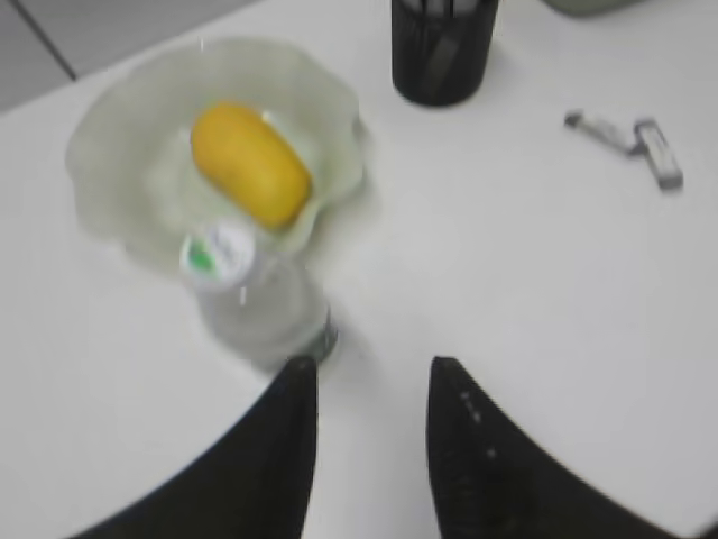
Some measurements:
[request] What is the projected distance from the fingertips to the bottle at (263,305) along the approach direction? Give it in m.
[reply] 0.123
[request] Do I correct left or right to get aligned with the bottle at (263,305)?
[reply] left
